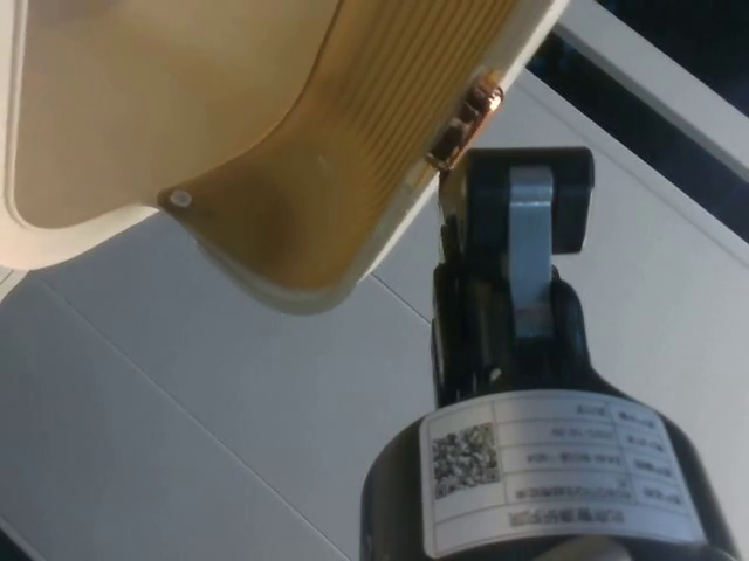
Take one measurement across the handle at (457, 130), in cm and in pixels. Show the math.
Actual size: about 4.2 cm
Endpoints: (431, 165), (494, 82)
Size in pixels = sqrt((494 - 431)^2 + (165 - 82)^2) = 104 px
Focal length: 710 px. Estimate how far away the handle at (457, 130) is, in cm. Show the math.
Depth = focal length * actual size / size in pixels = 710 * 4.2 / 104 = 28.7 cm
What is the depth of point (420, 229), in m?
1.225
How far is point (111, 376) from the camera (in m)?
1.325
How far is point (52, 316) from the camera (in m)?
1.333
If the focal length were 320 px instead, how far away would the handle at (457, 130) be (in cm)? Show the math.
Depth = focal length * actual size / size in pixels = 320 * 4.2 / 104 = 12.9 cm
